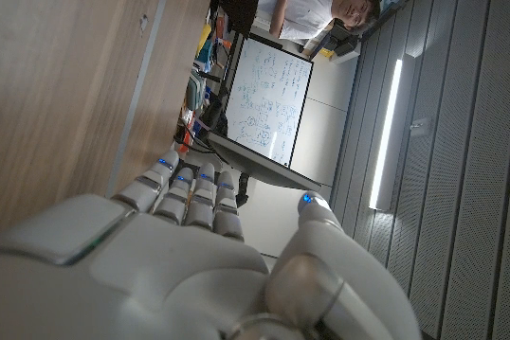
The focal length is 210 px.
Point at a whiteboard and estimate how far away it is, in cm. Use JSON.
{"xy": [266, 99], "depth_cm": 213.9}
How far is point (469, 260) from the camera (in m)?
1.130
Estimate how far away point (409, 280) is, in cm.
138.7
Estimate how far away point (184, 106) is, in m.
0.672
